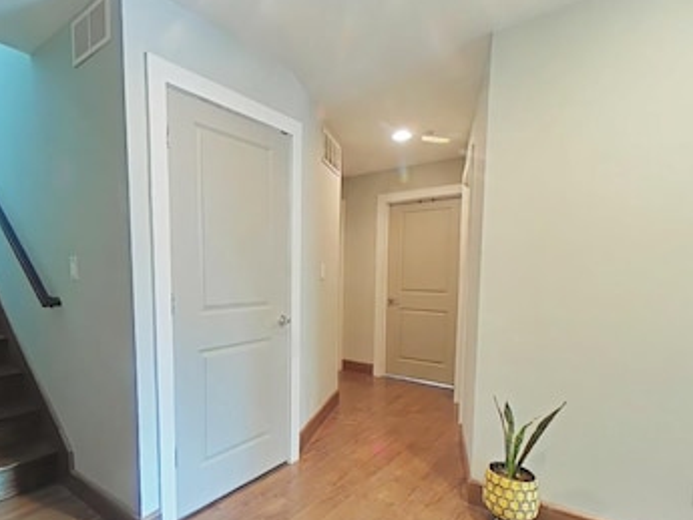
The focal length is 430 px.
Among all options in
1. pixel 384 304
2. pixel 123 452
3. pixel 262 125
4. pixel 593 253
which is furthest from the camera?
pixel 384 304

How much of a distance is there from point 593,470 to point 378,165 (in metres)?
3.28

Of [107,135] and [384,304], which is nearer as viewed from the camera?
[107,135]

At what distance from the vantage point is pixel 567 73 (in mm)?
2069

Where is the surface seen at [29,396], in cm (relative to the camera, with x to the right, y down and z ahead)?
(-186, 79, 215)

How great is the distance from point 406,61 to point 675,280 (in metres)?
1.59

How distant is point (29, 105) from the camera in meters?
2.09

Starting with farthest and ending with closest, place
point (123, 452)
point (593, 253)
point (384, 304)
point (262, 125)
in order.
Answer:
point (384, 304), point (262, 125), point (593, 253), point (123, 452)

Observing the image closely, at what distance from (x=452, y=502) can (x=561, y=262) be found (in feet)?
4.09

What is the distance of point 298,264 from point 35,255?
144 cm

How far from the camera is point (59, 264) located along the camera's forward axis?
1.95 meters

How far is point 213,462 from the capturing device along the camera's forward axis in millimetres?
1939

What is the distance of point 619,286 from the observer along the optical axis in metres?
1.92

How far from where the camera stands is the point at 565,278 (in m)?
2.02

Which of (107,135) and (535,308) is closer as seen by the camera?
(107,135)

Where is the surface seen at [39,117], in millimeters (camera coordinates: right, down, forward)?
(-1564, -705, 2031)

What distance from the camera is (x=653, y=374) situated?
1.86 metres

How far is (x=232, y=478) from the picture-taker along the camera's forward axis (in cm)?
203

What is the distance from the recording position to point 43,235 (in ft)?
6.68

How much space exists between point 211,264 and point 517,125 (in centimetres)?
150

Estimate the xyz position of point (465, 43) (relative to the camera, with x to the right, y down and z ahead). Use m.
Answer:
(0.51, -1.00, 2.33)

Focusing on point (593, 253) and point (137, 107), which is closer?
point (137, 107)

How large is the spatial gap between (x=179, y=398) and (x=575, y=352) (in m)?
1.72
